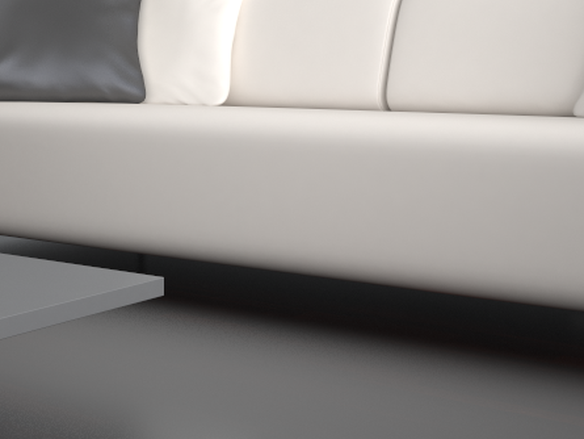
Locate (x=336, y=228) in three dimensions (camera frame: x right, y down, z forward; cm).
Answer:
(9, 1, 232)

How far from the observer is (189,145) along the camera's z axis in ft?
8.15

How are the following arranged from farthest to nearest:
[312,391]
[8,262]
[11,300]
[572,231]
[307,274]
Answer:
[307,274] → [572,231] → [312,391] → [8,262] → [11,300]

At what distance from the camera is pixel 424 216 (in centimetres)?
222

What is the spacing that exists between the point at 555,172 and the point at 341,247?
46 centimetres

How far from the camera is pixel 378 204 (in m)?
2.26

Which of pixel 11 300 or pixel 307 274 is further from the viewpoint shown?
pixel 307 274

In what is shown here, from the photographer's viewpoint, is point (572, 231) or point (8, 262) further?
point (572, 231)

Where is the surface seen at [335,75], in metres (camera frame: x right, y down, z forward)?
(0.11, -0.36, 2.93)

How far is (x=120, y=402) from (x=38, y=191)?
1.12 meters

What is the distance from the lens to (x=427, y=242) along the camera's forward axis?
2220mm

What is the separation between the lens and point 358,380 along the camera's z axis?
187 cm

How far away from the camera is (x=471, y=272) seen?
2183 millimetres

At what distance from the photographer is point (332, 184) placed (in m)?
2.31

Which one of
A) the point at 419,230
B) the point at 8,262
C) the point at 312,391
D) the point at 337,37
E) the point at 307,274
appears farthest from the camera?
the point at 337,37

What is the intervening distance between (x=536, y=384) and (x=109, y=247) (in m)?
1.13

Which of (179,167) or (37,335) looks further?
(179,167)

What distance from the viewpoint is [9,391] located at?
177 centimetres

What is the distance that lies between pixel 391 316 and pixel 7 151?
3.45 ft

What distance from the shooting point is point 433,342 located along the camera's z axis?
2.12 m

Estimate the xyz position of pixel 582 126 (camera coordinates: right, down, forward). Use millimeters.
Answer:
(507, -165, 2079)

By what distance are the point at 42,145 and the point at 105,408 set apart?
3.77ft

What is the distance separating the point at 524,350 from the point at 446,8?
40.7 inches
